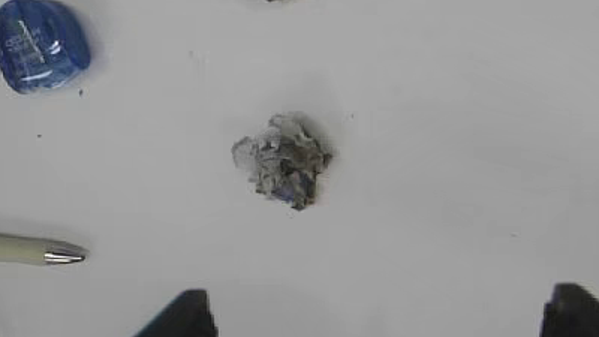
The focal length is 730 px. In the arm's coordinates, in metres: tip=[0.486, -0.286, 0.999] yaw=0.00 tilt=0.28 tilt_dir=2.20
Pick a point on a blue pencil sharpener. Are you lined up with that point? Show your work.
Blue pencil sharpener: pixel (39, 44)
Spot straight below the gripper: (444, 118)
Offset right in the image ≈ -0.178 m
Offset up in the image ≈ 0.032 m
Image right, in the arm's axes = (cos(yaw), sin(yaw)) = (cos(0.00), sin(0.00)) = (1.000, 0.000)
Image up, in the arm's axes = (-sin(yaw), cos(yaw)) = (0.000, 1.000)
Move = offset right * image right + offset up * image up = -0.178 * (1.000, 0.000) + 0.032 * (0.000, 1.000) = (-0.178, 0.032) m
Goal = tip + move = (0.486, -0.286) + (-0.178, 0.032) = (0.308, -0.254) m
Length of the move = sqrt((-0.178)^2 + 0.032^2) = 0.181 m
Lined up (within 0.02 m)? 0.181 >= 0.02, so no
